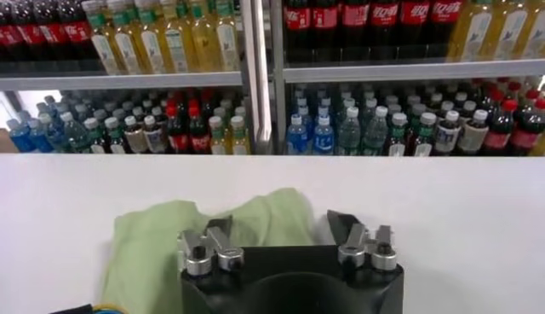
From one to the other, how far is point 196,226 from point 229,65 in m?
0.629

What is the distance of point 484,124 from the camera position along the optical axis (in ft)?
2.589

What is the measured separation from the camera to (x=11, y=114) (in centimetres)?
175.4

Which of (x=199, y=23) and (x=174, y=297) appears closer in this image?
(x=174, y=297)

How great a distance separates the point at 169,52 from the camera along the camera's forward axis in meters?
0.782

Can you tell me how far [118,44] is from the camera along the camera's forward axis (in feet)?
2.549

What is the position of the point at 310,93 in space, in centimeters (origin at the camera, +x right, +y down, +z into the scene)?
(12.3, -23.7, 100.4)

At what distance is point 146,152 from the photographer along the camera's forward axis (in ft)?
3.141

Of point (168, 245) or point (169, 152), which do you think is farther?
point (169, 152)

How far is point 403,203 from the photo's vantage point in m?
0.230

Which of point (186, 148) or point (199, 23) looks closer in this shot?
point (199, 23)

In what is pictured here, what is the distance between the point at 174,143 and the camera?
0.909 m

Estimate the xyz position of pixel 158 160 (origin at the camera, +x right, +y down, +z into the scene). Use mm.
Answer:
(-125, 0, 300)

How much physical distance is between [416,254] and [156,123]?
34.62 inches

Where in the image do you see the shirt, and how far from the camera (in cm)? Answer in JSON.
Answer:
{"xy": [163, 230], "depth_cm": 21.9}

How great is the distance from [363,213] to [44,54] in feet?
3.342

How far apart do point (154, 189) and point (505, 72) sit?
0.844 metres

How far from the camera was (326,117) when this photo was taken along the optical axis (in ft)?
2.752
